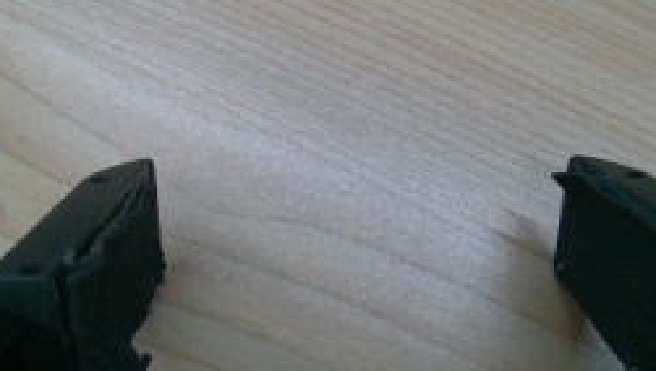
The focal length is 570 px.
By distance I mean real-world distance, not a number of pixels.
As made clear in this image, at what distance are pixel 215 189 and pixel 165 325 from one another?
0.03 metres

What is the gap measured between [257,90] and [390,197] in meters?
0.04

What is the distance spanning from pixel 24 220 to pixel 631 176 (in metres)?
0.10

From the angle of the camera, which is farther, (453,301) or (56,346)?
(453,301)

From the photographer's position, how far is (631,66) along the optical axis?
0.12m

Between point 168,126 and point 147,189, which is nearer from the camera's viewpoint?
point 147,189

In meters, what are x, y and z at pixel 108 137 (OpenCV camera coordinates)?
(-0.045, -0.010, 0.114)

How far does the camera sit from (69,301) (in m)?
0.06

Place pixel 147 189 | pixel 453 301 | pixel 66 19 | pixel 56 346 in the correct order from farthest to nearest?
pixel 66 19
pixel 453 301
pixel 147 189
pixel 56 346

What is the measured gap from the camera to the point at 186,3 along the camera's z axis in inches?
5.05

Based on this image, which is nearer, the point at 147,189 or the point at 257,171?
the point at 147,189

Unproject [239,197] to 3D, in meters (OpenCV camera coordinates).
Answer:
(-0.017, 0.002, 0.110)

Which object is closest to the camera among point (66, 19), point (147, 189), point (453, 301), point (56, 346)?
point (56, 346)

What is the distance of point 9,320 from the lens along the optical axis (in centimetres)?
6.1

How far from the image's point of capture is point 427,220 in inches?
4.33

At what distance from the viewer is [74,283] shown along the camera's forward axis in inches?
2.42

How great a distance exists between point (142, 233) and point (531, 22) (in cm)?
9.8

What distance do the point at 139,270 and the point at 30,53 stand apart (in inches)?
2.76

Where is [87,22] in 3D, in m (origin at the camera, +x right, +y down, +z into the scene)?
(-0.055, -0.037, 0.126)

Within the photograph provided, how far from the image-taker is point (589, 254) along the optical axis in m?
0.08

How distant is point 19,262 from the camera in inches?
2.42

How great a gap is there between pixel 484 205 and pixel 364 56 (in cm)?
4.1

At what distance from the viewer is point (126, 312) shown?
3.00 inches
